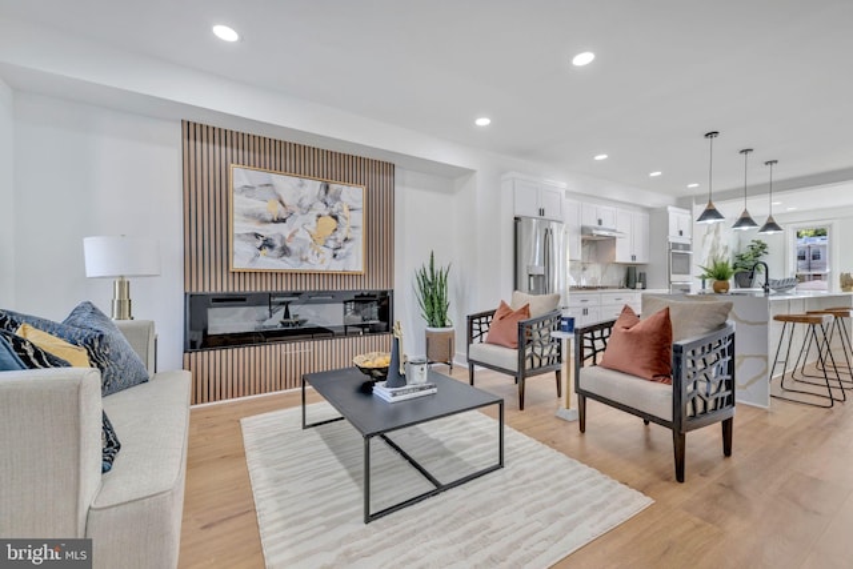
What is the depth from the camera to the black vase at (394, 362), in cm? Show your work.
Edges: (399, 338), (391, 388)
Actual size across the view: about 28.2 cm
Size in pixels = sqrt((399 - 391)^2 + (388 - 338)^2) = 51 px
Focal length: about 370 px
Depth = focal length * actual size / size in pixels = 370 * 28.2 / 51 = 204.6 cm
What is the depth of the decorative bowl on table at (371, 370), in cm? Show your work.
Edges: (352, 363), (389, 363)
Actual size across the view: about 22.0 cm
Size in pixels = 389 - 352 = 37 px
Depth = focal length * actual size / size in pixels = 370 * 22.0 / 37 = 220.0 cm
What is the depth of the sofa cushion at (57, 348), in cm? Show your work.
Edges: (15, 332), (90, 363)
Actual size across the view: about 33.9 cm
Size in pixels = sqrt((90 - 15)^2 + (363 - 332)^2) = 81 px
Depth = focal length * actual size / size in pixels = 370 * 33.9 / 81 = 154.9 cm
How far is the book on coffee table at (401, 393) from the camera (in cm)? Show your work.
Edges: (372, 389), (437, 392)
Actual size across the view: about 35.6 cm
Size in pixels = sqrt((437 - 372)^2 + (392 - 389)^2) = 65 px
Depth = focal length * actual size / size in pixels = 370 * 35.6 / 65 = 202.6 cm
